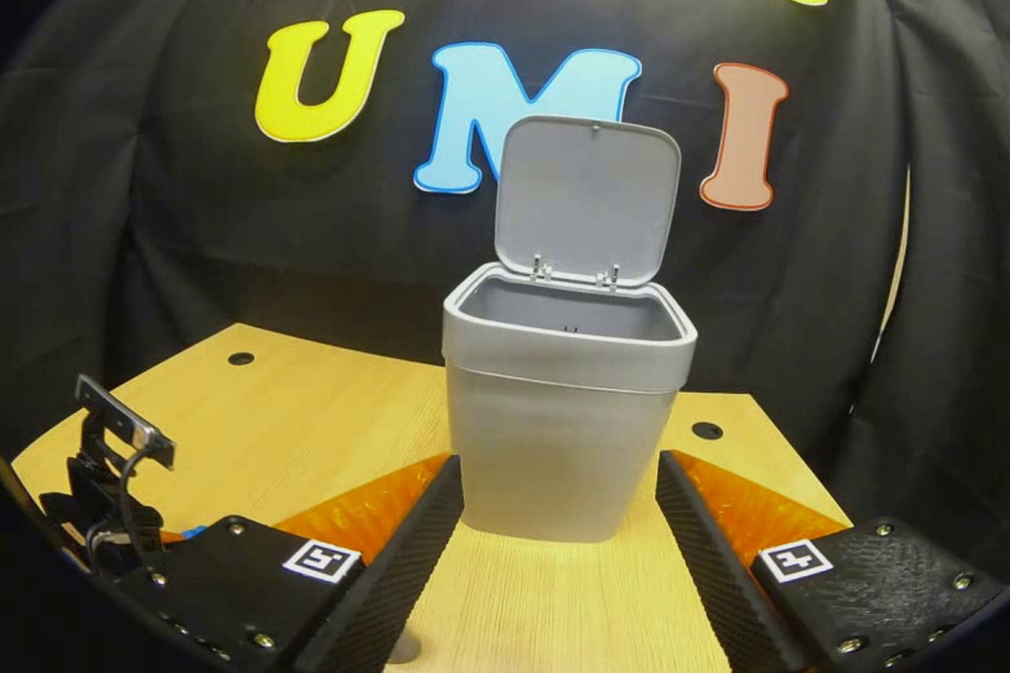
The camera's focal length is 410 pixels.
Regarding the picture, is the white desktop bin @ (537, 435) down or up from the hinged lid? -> down
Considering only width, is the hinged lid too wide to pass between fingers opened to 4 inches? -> yes
